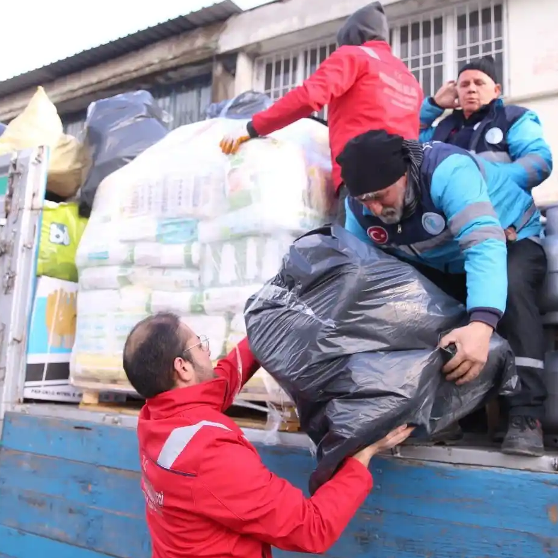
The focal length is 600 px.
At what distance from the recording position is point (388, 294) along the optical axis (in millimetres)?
1627

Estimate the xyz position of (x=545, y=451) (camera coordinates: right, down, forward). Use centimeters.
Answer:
(73, 48, 167)

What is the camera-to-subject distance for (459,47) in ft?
18.8

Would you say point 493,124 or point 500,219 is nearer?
point 500,219

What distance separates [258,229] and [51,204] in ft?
4.51

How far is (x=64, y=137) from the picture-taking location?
3489mm

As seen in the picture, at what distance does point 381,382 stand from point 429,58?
16.9 feet

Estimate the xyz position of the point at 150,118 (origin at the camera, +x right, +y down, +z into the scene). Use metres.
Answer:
(-0.74, -0.92, 3.42)

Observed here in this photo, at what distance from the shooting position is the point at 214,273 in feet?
8.02

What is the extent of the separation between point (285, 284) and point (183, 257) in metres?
0.90

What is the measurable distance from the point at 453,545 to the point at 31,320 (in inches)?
84.1

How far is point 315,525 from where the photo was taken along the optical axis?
4.57ft

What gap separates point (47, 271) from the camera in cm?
300

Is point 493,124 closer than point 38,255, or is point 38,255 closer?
point 493,124

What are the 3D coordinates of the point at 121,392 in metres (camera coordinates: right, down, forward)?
(-0.73, 0.53, 2.77)

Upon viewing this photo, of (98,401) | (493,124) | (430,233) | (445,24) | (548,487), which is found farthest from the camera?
(445,24)

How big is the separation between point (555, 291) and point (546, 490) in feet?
2.23

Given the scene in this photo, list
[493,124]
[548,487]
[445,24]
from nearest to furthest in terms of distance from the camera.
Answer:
[548,487] < [493,124] < [445,24]

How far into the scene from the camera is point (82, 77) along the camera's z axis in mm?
8221

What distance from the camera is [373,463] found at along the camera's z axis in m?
1.77

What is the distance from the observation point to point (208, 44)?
23.2ft

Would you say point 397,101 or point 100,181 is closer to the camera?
point 397,101

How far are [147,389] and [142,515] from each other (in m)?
0.87
